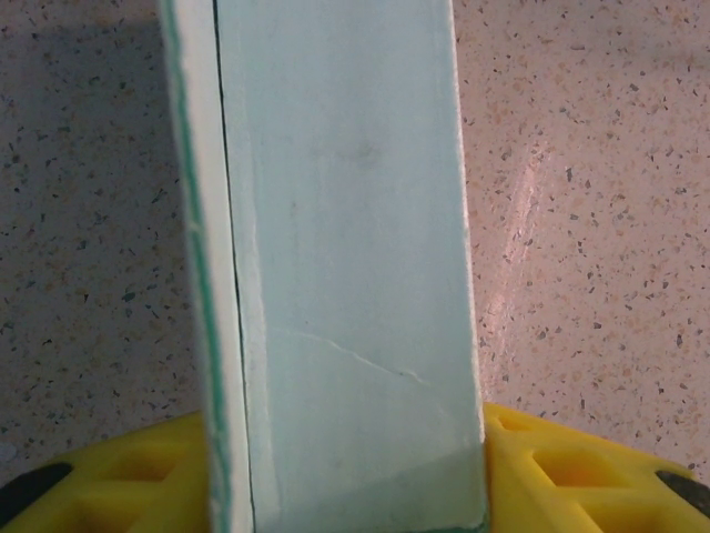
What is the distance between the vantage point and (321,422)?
2.68 inches

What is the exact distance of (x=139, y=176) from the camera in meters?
0.166

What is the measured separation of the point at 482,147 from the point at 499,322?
7.3cm

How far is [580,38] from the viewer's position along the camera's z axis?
18.3 cm

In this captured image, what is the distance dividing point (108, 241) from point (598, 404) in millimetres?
209

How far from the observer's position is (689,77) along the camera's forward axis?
18.6 cm

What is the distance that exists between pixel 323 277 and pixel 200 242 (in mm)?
19

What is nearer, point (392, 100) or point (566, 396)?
point (392, 100)

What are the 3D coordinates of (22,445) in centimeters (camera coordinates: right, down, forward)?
(-12.5, 6.8, 16.1)

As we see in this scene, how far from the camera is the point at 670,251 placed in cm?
18.4

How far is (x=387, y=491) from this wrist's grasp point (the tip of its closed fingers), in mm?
25

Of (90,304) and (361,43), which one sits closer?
(361,43)

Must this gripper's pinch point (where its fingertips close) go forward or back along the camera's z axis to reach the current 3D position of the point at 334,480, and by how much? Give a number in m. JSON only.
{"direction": "back", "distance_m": 0.025}

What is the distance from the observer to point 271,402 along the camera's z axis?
0.220 feet

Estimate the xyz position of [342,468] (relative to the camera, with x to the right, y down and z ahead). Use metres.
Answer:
(-0.002, 0.032, 0.068)

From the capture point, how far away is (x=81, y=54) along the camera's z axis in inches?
6.50

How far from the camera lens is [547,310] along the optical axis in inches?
7.06

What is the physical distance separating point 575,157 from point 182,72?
16.9 centimetres

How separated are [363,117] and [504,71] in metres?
0.138

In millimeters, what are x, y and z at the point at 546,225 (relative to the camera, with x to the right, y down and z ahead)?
(80, -17, 180)

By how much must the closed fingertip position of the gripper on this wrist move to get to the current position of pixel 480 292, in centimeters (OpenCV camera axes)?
(5.0, -2.3, 8.4)

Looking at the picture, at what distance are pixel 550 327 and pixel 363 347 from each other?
0.449 feet

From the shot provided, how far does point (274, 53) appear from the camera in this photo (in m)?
0.069

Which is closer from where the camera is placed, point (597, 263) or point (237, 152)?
point (237, 152)

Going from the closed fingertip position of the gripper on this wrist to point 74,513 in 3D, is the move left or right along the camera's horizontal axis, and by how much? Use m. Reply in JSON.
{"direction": "left", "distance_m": 0.039}
